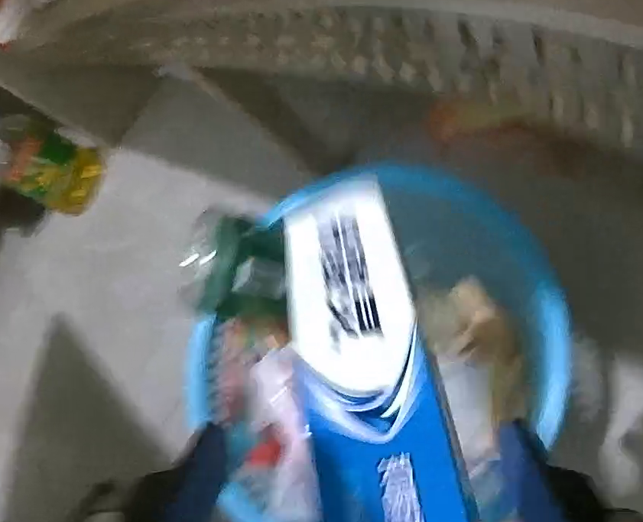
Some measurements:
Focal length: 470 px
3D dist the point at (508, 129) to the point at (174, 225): 54 cm
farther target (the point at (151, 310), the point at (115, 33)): The point at (151, 310)
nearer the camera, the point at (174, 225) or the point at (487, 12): The point at (487, 12)
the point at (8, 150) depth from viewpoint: 80 cm
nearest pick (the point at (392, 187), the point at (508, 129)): The point at (392, 187)
